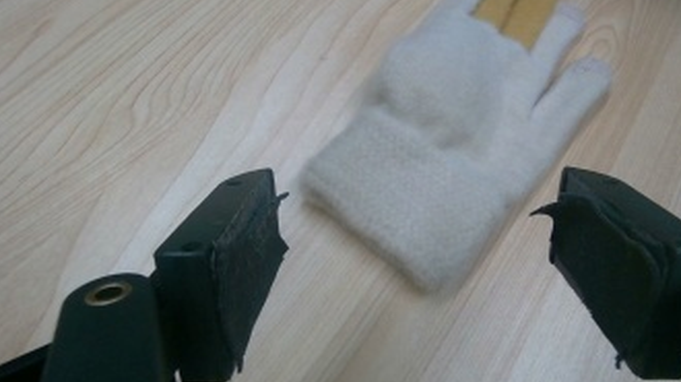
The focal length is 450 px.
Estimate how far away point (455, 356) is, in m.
0.17
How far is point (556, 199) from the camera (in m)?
0.21
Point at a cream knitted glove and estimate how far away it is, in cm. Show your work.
Position in the image: (452, 141)
Edges: (384, 58), (540, 180)
Apparent size = sqrt((540 - 384)^2 + (180 - 58)^2) = 198 px
Real size: about 9.2 cm
Depth = focal length * real size / apparent size = 450 * 9.2 / 198 = 20.9 cm
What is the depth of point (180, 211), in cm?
18.5
